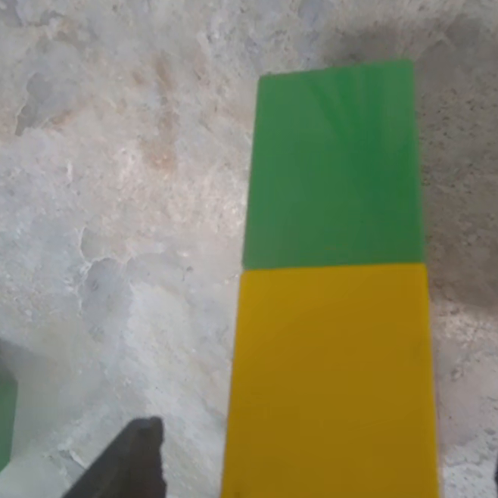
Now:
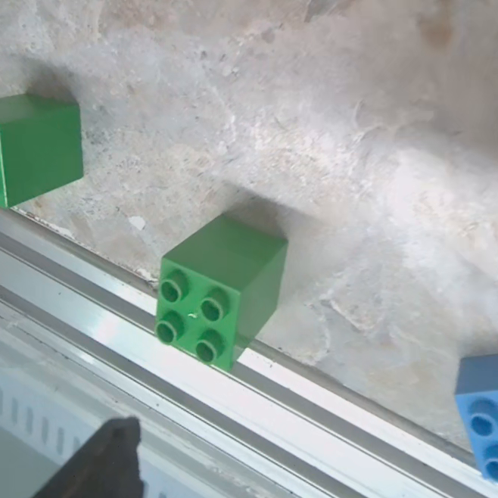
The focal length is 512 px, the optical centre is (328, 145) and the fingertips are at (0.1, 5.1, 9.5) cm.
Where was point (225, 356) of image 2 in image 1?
out of view
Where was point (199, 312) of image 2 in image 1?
out of view
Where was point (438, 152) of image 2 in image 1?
[173, 289]
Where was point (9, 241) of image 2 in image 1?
out of view
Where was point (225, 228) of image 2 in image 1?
out of view
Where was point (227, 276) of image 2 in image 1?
out of view
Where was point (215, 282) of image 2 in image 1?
out of view
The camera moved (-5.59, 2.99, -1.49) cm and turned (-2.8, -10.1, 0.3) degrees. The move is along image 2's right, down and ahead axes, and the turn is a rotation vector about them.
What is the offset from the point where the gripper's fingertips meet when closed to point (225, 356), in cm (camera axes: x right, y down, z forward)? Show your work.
In image 1: out of view, so can't triangulate
Depth by eye ≈ 17.9 cm
Right of the camera ≈ -3.6 cm
Down from the camera ≈ 6.9 cm
From the fingertips = (right, down, depth) − fingertips = (-3.6, 6.9, 17.9) − (0.1, 5.1, 9.5) = (-3.7, 1.8, 8.4) cm
Between the fingers? no
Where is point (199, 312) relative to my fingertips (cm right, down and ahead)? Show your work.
In image 1: out of view, so can't triangulate
Depth by eye ≈ 17.2 cm
Right of the camera ≈ -4.3 cm
Down from the camera ≈ 5.2 cm
From the fingertips = (right, down, depth) − fingertips = (-4.3, 5.2, 17.2) − (0.1, 5.1, 9.5) = (-4.4, 0.1, 7.7) cm
Between the fingers? no
